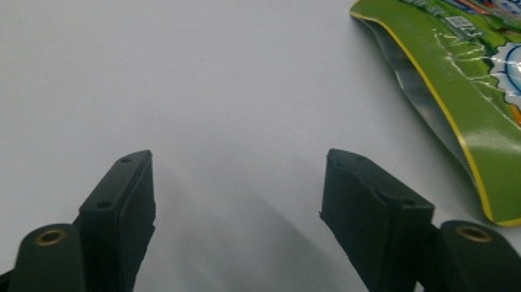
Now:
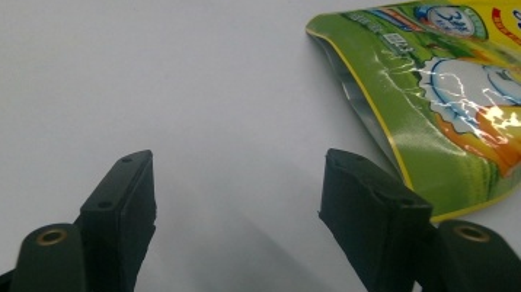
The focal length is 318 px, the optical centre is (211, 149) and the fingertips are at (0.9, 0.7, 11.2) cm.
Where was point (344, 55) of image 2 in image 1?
[400, 40]
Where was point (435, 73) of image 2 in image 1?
[511, 60]
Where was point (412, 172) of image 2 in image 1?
[484, 172]
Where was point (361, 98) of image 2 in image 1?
[419, 87]
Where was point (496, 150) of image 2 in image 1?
out of view
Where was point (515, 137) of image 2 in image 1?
out of view
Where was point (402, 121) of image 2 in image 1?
[471, 113]
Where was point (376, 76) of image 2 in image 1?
[438, 63]
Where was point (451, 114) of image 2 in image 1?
out of view
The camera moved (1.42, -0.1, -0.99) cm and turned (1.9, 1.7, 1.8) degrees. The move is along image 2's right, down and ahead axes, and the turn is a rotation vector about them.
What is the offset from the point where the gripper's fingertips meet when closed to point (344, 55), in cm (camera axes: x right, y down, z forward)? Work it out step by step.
In image 1: (400, 40)
Lens distortion: small
Corrected for the turn = (400, 40) rotated by (-1.9, -1.7, -1.8) degrees = (382, 48)
Shift in x = 382 - 344 = 38 px
Pixels from centre = 382 - 211 = 171 px
Depth = (focal length * move right - pixels from centre * move ahead) / shift = (318 * 1.42 - 171 * (-0.99)) / 38 = (451.56 - (-169.29)) / 38 = 620.85 / 38 = 16.3 cm
Right of the camera = (x - centre x) * depth / focal length = (344 - 211) * 16.3 / 318 = 6.8 cm
Down from the camera = (y - centre y) * depth / focal length = (55 - 149) * 16.3 / 318 = -4.8 cm
From the fingertips = (right, down, depth) - fingertips = (6.8, -4.8, 16.3) - (0.9, 0.7, 11.2) = (5.9, -5.5, 5.1) cm
Is that point where the fingertips would close? no
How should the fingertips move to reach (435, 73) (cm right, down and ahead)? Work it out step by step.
In image 1: (511, 60)
Lens distortion: small
Corrected for the turn = (511, 60) rotated by (-1.9, -1.7, -1.8) degrees = (488, 65)
Shift in x = 488 - 435 = 53 px
Pixels from centre = 488 - 211 = 277 px
Depth = (focal length * move right - pixels from centre * move ahead) / shift = (318 * 1.42 - 277 * (-0.99)) / 53 = (451.56 - (-274.23)) / 53 = 725.79 / 53 = 13.7 cm
Right of the camera: about 9.8 cm
Down from the camera: about -3.3 cm
From the fingertips = (right, down, depth) - fingertips = (9.8, -3.3, 13.7) - (0.9, 0.7, 11.2) = (8.9, -4.0, 2.5) cm
Is that point where the fingertips would close? no
